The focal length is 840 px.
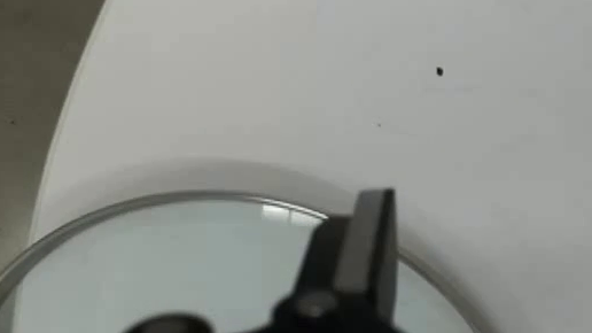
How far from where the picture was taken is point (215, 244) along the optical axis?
1.063 ft

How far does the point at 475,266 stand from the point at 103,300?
0.14 meters

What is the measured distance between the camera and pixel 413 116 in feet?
0.98

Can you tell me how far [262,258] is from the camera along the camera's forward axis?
32.1 cm

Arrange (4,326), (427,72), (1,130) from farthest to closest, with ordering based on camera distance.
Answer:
(1,130), (4,326), (427,72)

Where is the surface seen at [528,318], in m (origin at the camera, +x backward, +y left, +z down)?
(-0.309, -0.087, 0.058)

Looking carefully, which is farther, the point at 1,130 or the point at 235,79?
the point at 1,130

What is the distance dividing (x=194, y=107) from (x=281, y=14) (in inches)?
1.88

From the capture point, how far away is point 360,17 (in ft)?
0.97

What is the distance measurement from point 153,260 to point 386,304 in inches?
8.27

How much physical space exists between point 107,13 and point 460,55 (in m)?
0.13

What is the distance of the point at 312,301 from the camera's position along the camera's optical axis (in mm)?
120

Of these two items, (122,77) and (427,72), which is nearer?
(427,72)

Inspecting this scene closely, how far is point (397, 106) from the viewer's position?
0.30 m

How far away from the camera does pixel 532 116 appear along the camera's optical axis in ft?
0.95

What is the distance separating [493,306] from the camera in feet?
1.02

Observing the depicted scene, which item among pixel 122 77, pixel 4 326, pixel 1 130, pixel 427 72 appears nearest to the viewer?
pixel 427 72

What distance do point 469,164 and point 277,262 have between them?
80mm

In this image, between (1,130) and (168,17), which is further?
(1,130)

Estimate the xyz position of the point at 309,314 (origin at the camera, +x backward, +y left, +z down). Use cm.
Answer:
(-11.7, -0.2, 2.0)

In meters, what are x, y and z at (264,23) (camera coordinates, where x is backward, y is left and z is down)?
(-0.304, 0.011, -0.051)

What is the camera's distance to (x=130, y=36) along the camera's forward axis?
317 mm

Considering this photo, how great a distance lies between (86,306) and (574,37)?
0.21m
